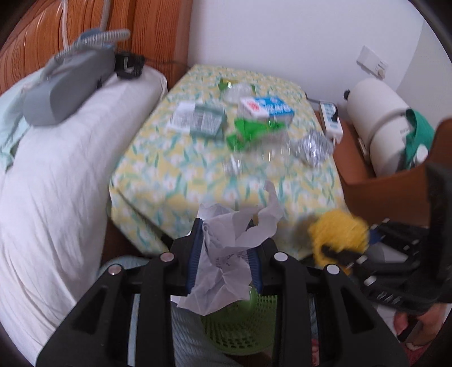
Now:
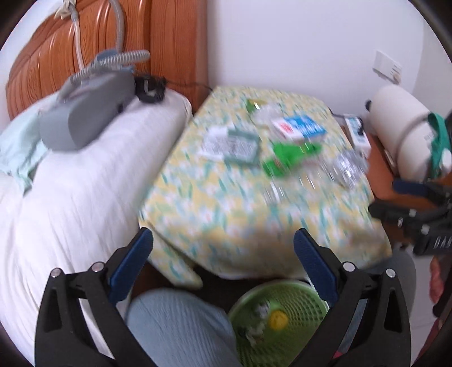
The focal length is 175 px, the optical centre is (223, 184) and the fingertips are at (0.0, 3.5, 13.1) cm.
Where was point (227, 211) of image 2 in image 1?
[189, 179]
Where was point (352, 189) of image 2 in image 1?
[316, 168]
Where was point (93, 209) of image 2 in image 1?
[68, 178]
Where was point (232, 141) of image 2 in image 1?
[199, 115]
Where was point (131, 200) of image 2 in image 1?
[103, 169]
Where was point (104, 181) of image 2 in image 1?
[79, 152]
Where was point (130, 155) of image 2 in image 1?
[105, 128]
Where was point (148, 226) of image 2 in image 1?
[117, 193]
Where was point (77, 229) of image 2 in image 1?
[54, 197]
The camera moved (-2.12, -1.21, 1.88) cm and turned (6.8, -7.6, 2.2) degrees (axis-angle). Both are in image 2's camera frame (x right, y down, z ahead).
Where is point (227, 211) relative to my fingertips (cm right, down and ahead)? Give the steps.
In image 1: (189, 179)
Lens distortion: too large to triangulate
Estimated depth ≈ 22.5 cm
Right of the camera ≈ 0.6 cm
Down from the camera ≈ 3.6 cm
Offset = (right, down, depth) - fingertips = (0.6, 3.6, 22.5) - (0.0, 3.5, 13.1) = (0.6, 0.1, 9.4) cm
If I closed now, would that point be between the fingertips? no
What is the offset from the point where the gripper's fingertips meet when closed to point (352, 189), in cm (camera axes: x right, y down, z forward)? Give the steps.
In image 1: (316, 168)
Lens distortion: too large to triangulate
Estimated depth ≈ 25.1 cm
Right of the camera ≈ 23.4 cm
Down from the camera ≈ 1.0 cm
Offset = (right, down, depth) - fingertips = (23.4, 1.0, 25.1) - (0.0, 3.5, 13.1) = (23.4, -2.5, 12.0) cm
If I closed now, would that point be between the fingertips? no
